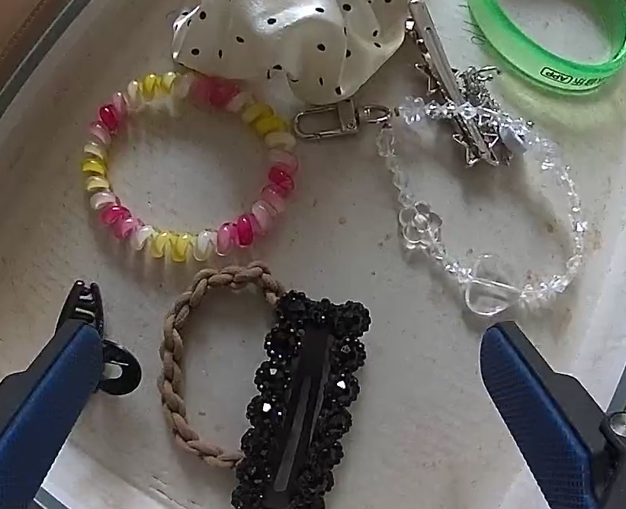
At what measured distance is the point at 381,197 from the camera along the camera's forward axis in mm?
149

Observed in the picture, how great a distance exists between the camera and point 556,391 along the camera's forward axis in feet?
0.277

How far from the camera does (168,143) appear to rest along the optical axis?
0.150m

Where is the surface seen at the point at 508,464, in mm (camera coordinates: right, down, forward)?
(66, 72, 138)

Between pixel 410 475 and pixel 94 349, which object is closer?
pixel 94 349

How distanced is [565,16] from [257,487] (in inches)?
8.38

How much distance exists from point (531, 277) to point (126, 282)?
13.3cm

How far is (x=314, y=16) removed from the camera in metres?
0.117

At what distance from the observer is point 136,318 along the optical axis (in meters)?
0.142

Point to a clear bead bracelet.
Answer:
(499, 219)

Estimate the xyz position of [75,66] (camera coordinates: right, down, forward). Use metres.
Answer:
(-0.084, -0.064, 0.140)

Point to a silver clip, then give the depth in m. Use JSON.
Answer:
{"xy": [446, 74], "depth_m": 0.147}

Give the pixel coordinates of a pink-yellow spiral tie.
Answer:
(191, 165)

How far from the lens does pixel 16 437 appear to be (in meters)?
0.070

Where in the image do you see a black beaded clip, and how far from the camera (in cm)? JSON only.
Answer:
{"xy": [301, 417], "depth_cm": 12.8}

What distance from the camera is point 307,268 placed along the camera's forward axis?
0.145 metres

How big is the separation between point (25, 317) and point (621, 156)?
231 millimetres

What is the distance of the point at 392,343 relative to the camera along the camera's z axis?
14.3cm

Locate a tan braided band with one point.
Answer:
(194, 356)

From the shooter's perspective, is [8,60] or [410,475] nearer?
[410,475]

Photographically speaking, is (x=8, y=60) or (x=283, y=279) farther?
(x=8, y=60)

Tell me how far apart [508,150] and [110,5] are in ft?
0.493

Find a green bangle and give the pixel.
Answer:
[553,20]
